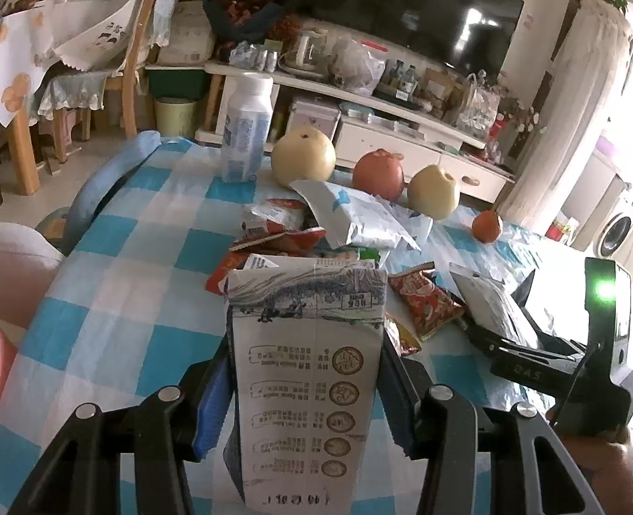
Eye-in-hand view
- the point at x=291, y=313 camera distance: 0.097 m
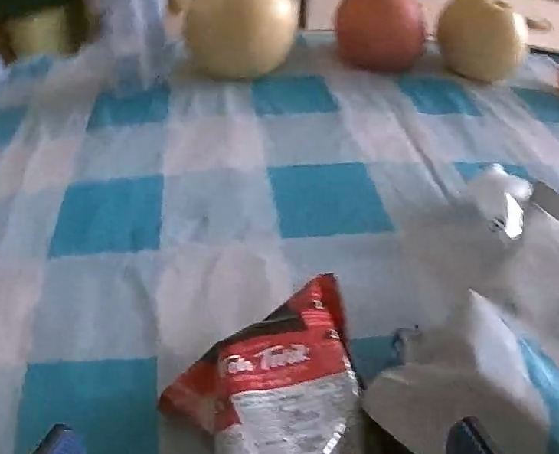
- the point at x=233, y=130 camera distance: 0.283 m
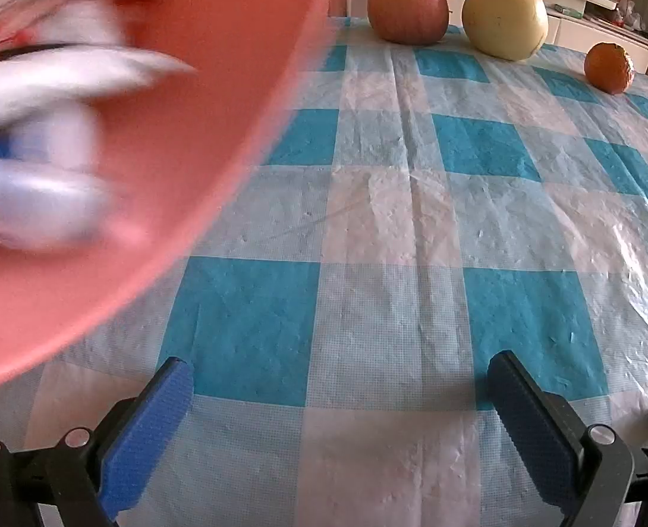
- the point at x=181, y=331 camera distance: 0.126 m
